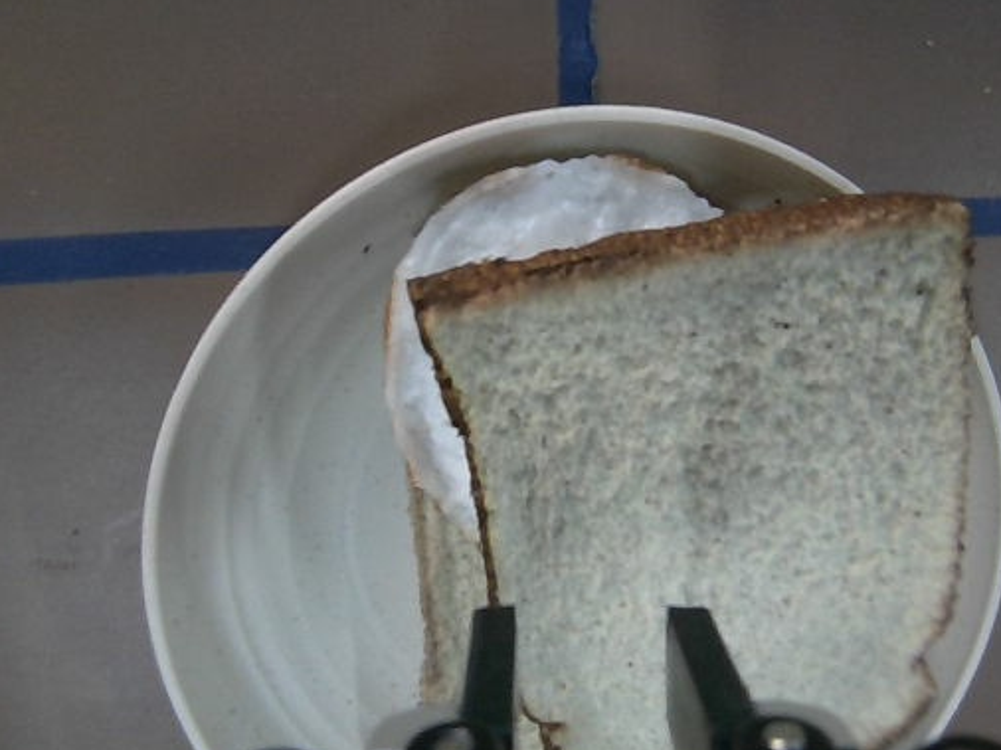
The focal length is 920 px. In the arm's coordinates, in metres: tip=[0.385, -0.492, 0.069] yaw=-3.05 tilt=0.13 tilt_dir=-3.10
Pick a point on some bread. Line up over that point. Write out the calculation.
Bread: at (709, 412)
Where the gripper would land: (560, 593)
Offset right in the image ≈ 0.030 m
Offset up in the image ≈ 0.038 m
Image right, in the arm's axes = (cos(yaw), sin(yaw)) = (cos(-3.05), sin(-3.05)) = (-0.996, -0.091)
Image up, in the arm's axes = (-sin(yaw), cos(yaw)) = (0.091, -0.996)
Move = offset right × image right + offset up × image up = 0.030 × (-0.996, -0.091) + 0.038 × (0.091, -0.996) = (-0.026, -0.041) m
New position = tip + move = (0.385, -0.492) + (-0.026, -0.041) = (0.359, -0.533) m
Distance to move = √((-0.026)² + (-0.041)²) = 0.049 m
Lined up to begin with (within 0.02 m)? 0.049 ≥ 0.02, so no
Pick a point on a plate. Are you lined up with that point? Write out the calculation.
Plate: at (277, 539)
Where the gripper would land: (560, 593)
Offset right in the image ≈ -0.062 m
Offset up in the image ≈ 0.005 m
Image right, in the arm's axes = (cos(yaw), sin(yaw)) = (cos(-3.05), sin(-3.05)) = (-0.996, -0.091)
Image up, in the arm's axes = (-sin(yaw), cos(yaw)) = (0.091, -0.996)
Move = offset right × image right + offset up × image up = -0.062 × (-0.996, -0.091) + 0.005 × (0.091, -0.996) = (0.062, 0.001) m
New position = tip + move = (0.385, -0.492) + (0.062, 0.001) = (0.447, -0.491) m
Distance to move = √(0.062² + 0.001²) = 0.062 m
Lined up (within 0.02 m)? 0.062 ≥ 0.02, so no
